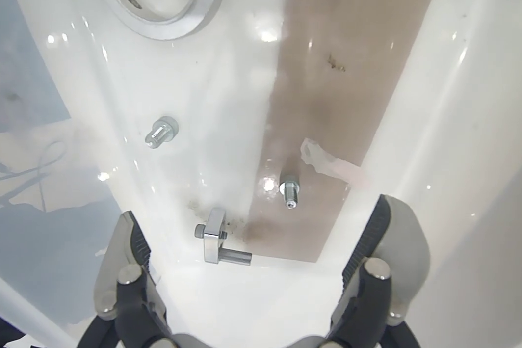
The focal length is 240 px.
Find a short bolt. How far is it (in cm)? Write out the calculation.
Location: (162, 132)
Endpoints: (153, 124), (170, 141)
Span in pixels = sqrt((170 - 153)**2 + (141 - 124)**2) = 24 px
Actual span ~ 1.2 cm
Distance from the camera = focal length * actual span / span in pixels = 240 * 1.2 / 24 = 12.0 cm
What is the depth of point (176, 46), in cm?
10.5
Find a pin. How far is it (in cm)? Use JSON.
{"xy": [217, 242], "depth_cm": 15.7}
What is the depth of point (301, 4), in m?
0.093
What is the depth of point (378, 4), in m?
0.091
